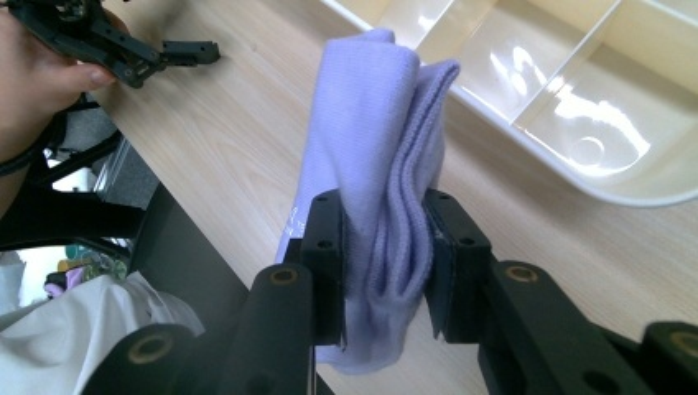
The range from the camera to point <163, 145> is three hundred twenty-five millimetres.
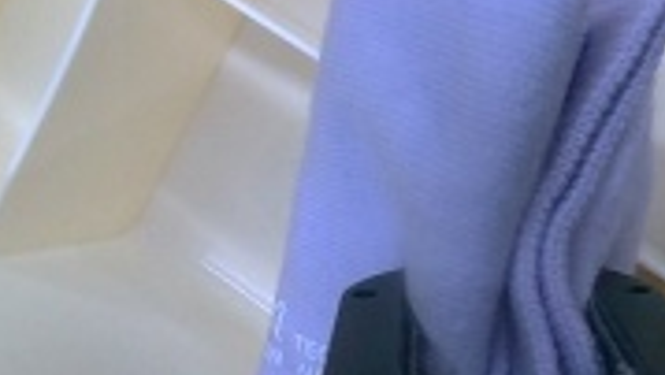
The range from the camera to the purple cloth at <492, 217> is eighty-eight millimetres.
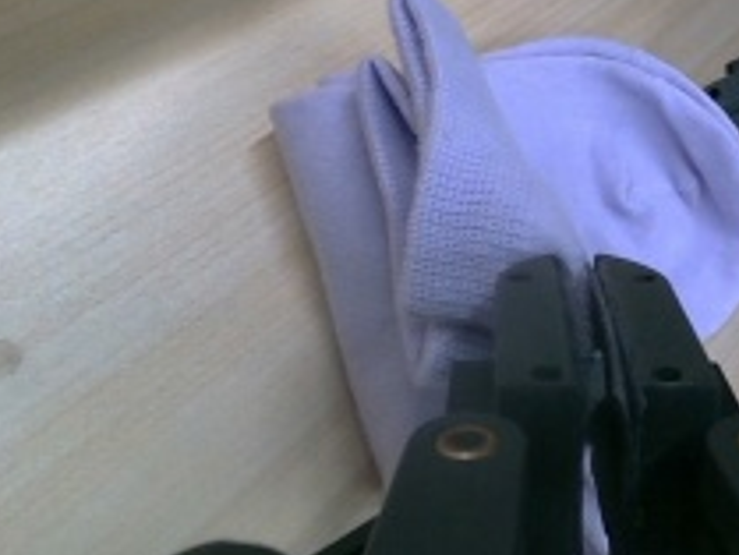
The range from the camera to point <93, 461> is one hundred thirty-six millimetres.
